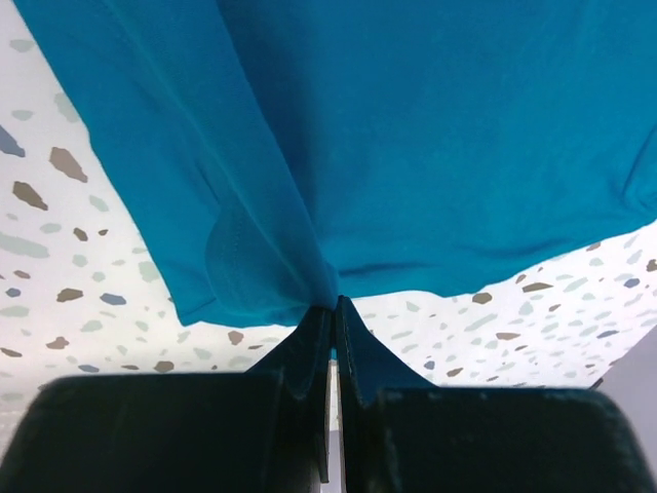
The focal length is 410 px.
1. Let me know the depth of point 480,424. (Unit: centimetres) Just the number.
3.1
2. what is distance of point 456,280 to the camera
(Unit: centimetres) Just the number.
29.8
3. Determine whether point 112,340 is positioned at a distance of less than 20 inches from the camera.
Yes
